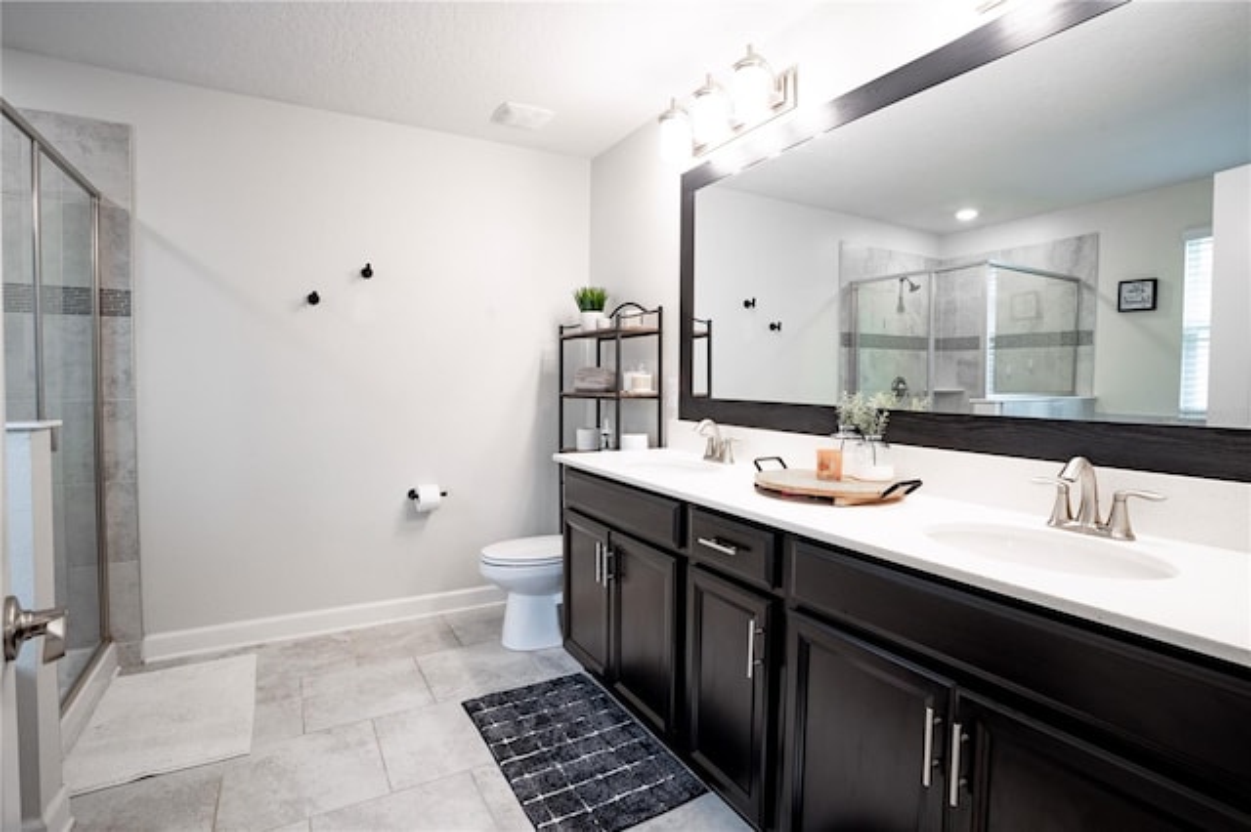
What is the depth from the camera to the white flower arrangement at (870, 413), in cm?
193.2
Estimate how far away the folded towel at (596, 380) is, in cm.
308.4
